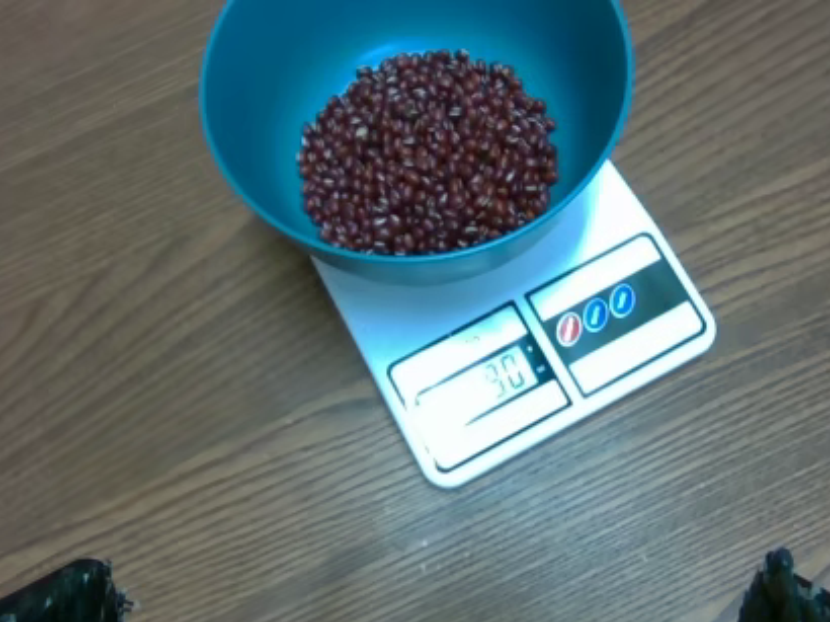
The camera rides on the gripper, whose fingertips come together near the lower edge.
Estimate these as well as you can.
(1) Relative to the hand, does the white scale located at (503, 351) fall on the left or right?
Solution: Right.
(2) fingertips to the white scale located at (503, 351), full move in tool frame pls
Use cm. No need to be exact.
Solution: Right by 3cm, down by 6cm and forward by 20cm.
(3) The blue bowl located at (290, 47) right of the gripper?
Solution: No.
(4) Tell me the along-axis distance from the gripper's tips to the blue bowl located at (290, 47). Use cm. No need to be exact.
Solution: 26cm.
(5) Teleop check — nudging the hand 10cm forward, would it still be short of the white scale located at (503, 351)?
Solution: Yes.
